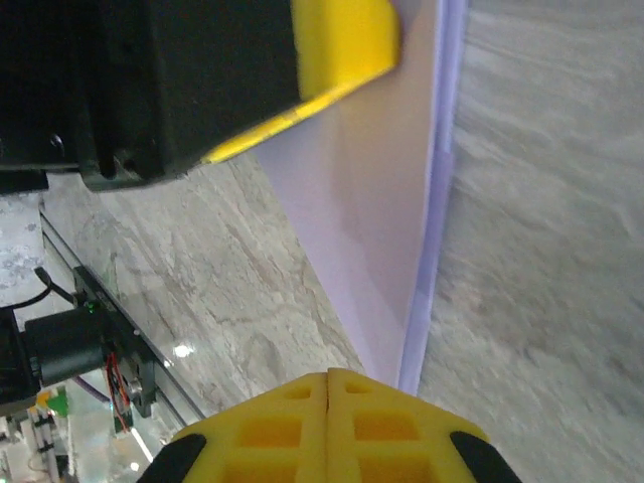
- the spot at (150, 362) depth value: 320 mm
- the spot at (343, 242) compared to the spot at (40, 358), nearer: the spot at (343, 242)
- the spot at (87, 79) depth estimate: 87 mm
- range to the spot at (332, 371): 90 mm
